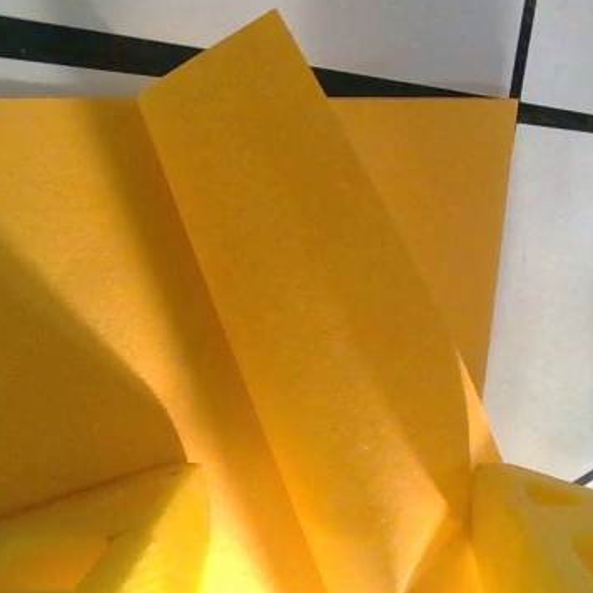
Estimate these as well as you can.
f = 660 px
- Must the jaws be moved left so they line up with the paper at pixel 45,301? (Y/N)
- Y
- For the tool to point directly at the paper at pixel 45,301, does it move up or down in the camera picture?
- Shift up.
